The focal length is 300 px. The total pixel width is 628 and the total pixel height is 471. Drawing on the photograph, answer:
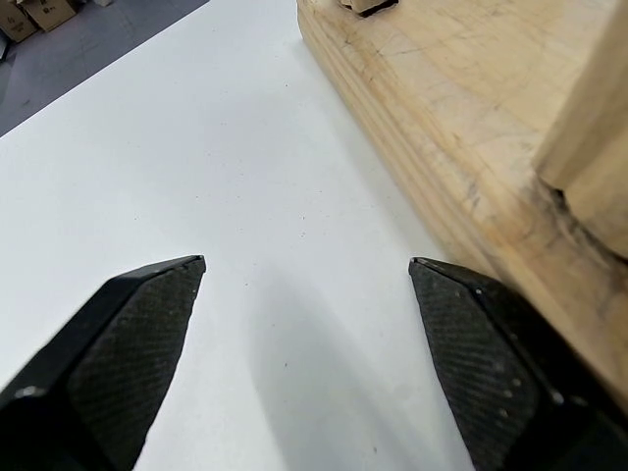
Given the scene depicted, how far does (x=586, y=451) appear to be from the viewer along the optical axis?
96mm

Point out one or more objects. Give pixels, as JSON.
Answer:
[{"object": "seat board", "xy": [443, 118]}]
